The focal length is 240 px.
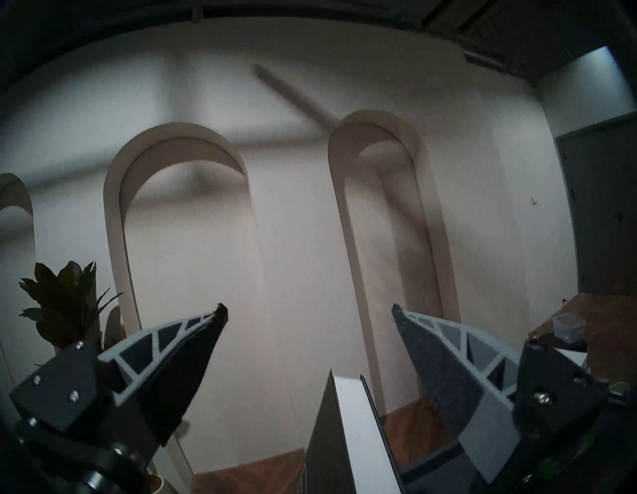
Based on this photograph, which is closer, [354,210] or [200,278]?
[200,278]

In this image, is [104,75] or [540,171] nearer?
[104,75]

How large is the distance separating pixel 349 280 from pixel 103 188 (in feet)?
4.839

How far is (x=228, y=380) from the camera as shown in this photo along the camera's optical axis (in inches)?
56.16

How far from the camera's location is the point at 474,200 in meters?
1.760

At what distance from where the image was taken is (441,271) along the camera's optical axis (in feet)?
5.811

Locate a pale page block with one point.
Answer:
(354, 430)

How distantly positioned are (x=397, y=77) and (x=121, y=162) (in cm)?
194.9

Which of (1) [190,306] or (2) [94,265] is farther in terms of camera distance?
(1) [190,306]

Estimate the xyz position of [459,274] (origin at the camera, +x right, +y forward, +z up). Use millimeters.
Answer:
(1080, 1673, -215)

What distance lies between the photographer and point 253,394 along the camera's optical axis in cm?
145.8

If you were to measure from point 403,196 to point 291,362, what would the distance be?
4.623 feet

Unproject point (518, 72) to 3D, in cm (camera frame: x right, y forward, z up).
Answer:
(270.5, 240.7, 224.7)

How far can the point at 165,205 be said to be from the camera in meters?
1.396

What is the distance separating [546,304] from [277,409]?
9.861ft

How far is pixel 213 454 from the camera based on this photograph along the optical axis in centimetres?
135.9

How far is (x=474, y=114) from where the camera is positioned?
6.065ft

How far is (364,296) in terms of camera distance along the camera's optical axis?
1686mm
